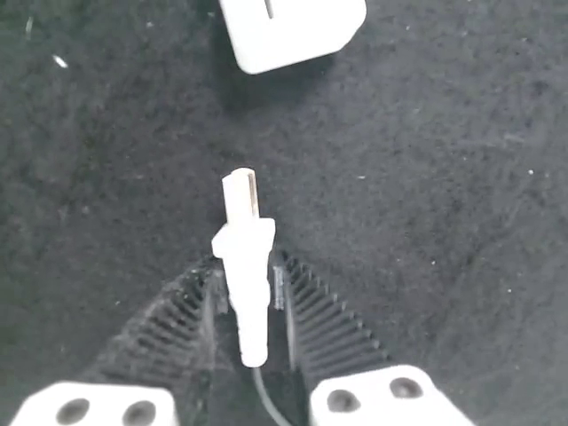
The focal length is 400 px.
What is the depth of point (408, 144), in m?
0.12
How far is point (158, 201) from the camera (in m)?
0.11
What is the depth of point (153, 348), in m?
0.09
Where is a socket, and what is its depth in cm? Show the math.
Position in the image: (288, 30)
Edge pixels: (230, 37), (351, 37)
Size in pixels = 351 - 230 = 121 px
Real size ≈ 2.8 cm
Depth = focal length · real size / size in pixels = 400 · 2.8 / 121 = 9.3 cm
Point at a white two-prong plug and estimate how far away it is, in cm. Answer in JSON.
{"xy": [241, 234], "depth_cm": 11.0}
